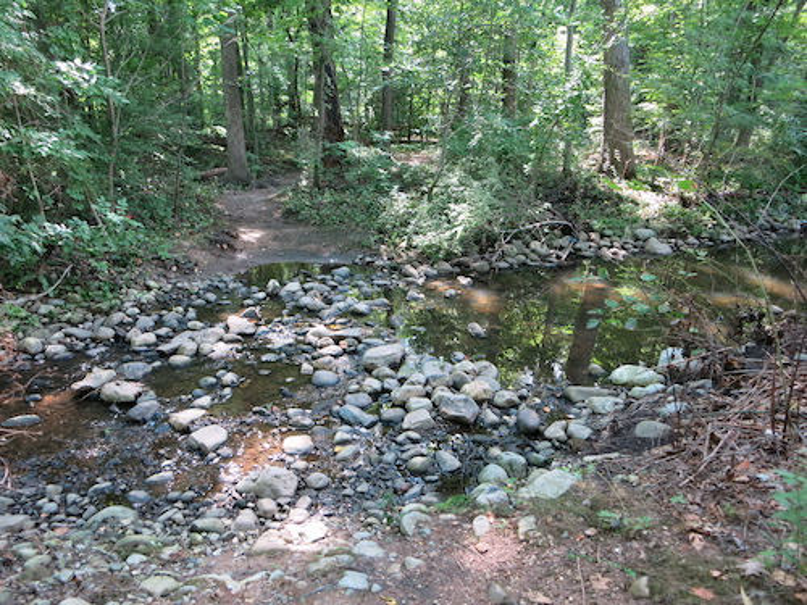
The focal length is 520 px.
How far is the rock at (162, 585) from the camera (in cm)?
251.1
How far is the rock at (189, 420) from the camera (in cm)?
453.9
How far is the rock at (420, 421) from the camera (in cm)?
460.2
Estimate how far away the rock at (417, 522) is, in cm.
306.1
